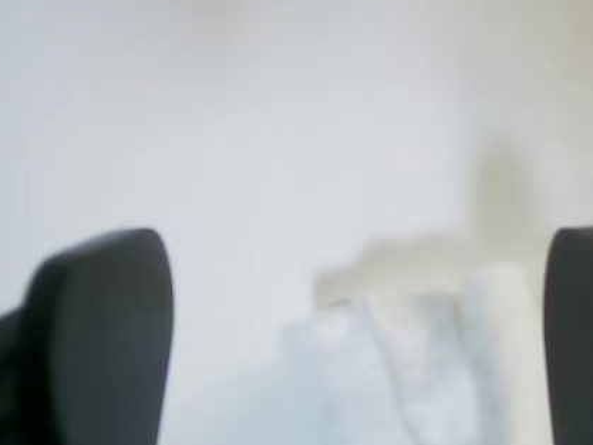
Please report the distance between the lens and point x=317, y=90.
7.5 in

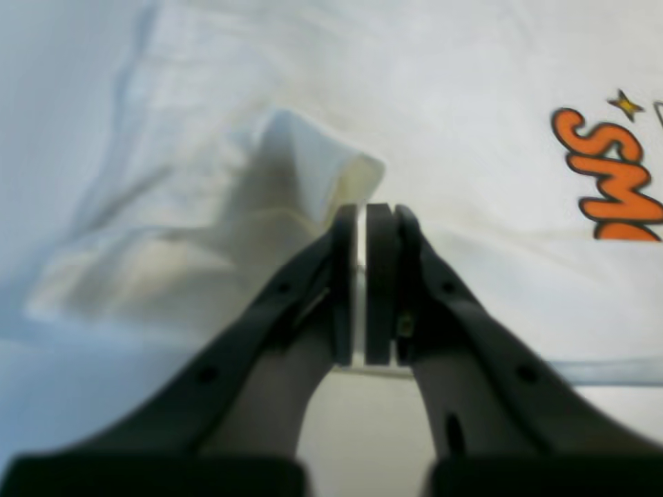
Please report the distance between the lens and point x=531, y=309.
7.0 in

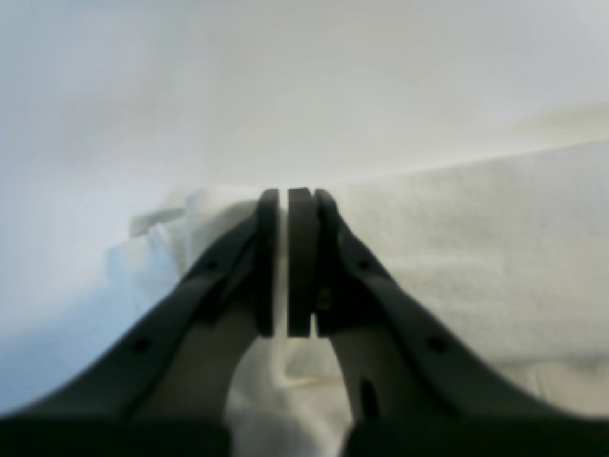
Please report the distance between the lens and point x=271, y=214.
4.0 in

